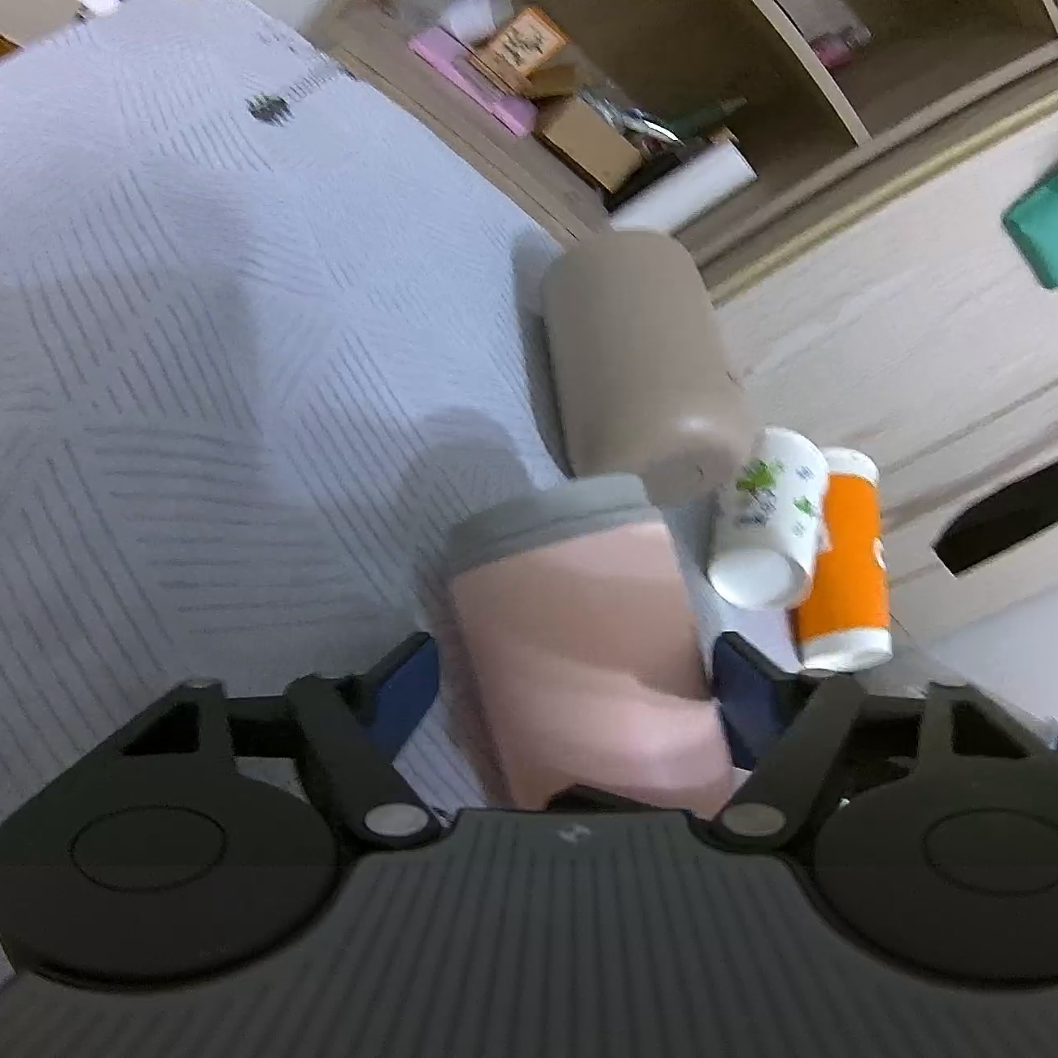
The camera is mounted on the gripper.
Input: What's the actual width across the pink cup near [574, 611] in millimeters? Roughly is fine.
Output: 55 millimeters.
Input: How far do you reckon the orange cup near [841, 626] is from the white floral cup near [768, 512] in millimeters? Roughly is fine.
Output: 110 millimeters.
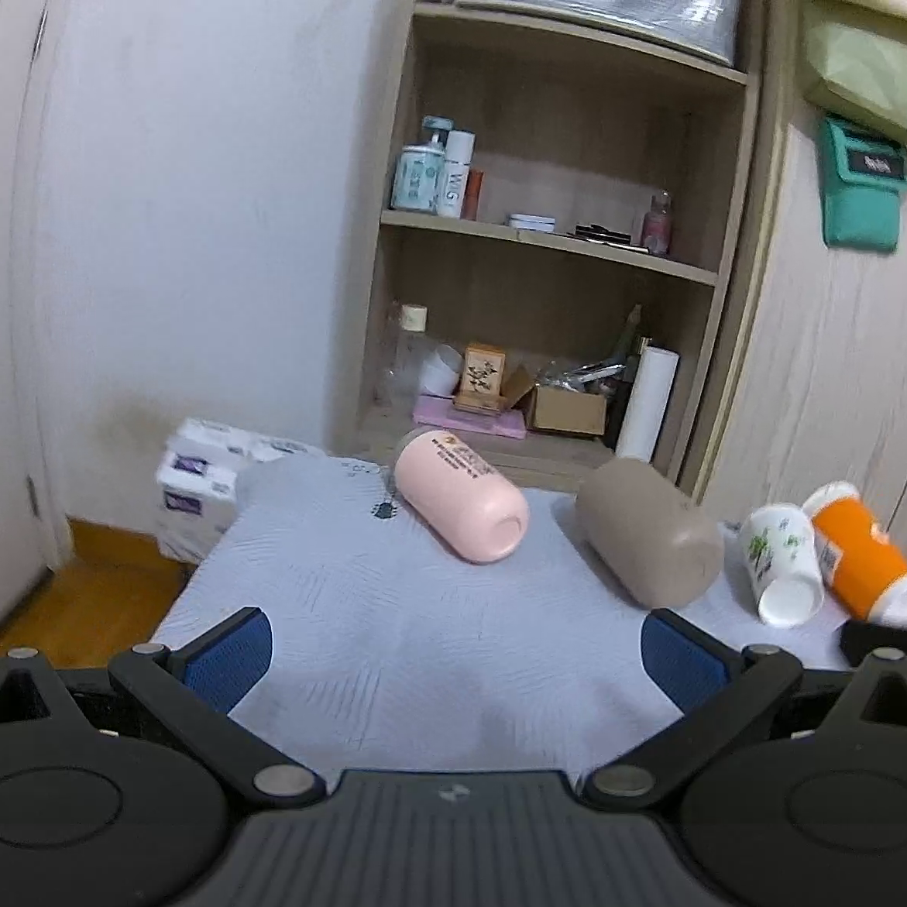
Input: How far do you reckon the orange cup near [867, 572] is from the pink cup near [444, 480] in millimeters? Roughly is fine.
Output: 353 millimeters.
